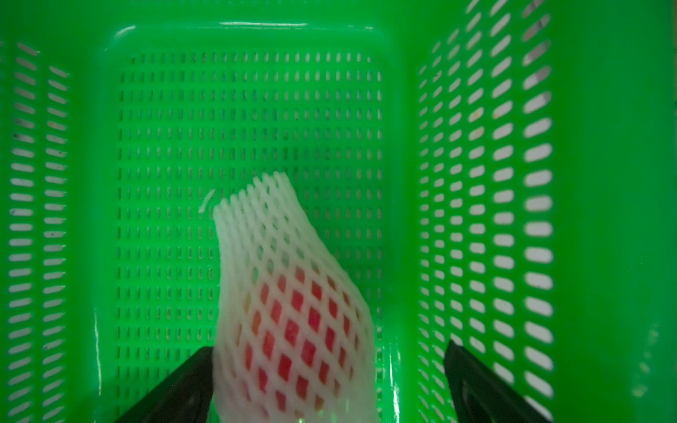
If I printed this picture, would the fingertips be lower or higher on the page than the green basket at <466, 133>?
The fingertips are lower in the picture.

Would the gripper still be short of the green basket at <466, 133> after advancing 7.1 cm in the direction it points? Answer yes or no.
no

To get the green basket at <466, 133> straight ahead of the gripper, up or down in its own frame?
In the end effector's frame, the vertical direction toward the green basket at <466, 133> is up.

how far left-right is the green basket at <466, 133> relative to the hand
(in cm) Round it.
For the green basket at <466, 133>: 6 cm to the right.

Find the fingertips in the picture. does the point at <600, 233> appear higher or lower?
In the picture, the point at <600, 233> appears higher than the fingertips.

